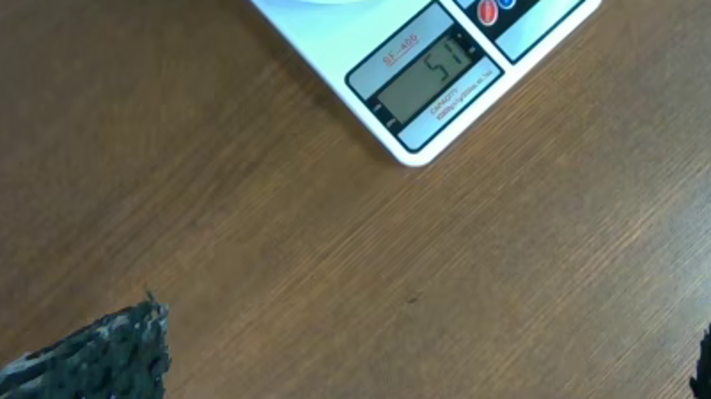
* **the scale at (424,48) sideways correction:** 1.0 centimeters to the left.
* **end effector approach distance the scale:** 23.2 centimeters.
